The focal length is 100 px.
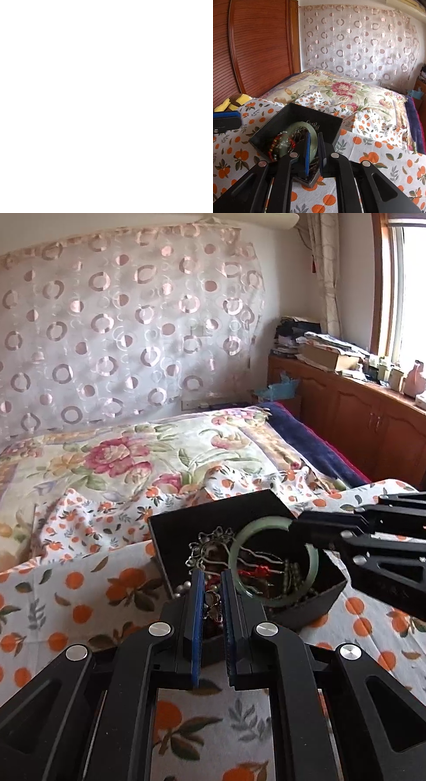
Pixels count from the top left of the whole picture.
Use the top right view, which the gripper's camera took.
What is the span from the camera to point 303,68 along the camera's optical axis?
2.217 metres

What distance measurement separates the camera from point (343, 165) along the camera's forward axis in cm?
6.5

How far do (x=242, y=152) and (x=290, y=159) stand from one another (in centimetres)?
19.4

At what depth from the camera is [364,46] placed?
1436 mm

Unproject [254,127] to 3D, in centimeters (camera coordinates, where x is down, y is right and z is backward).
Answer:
(5.6, -17.8, -23.4)

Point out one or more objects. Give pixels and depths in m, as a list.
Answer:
- orange-print cloth (388, 163): 0.149 m

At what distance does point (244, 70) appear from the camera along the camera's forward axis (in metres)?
0.657

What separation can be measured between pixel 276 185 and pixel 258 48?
103.9cm

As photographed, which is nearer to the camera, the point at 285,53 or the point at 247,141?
the point at 247,141

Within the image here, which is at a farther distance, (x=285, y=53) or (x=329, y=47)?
(x=329, y=47)

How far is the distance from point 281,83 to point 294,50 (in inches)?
48.10

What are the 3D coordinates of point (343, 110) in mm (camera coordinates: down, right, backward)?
(30, 165, -687)

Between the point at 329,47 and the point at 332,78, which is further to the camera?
the point at 329,47

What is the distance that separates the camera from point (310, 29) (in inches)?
64.34

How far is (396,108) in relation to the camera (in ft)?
2.456

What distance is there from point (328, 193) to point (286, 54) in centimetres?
129.9

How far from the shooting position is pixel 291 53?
1108 mm

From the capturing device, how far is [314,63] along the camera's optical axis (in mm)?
2051
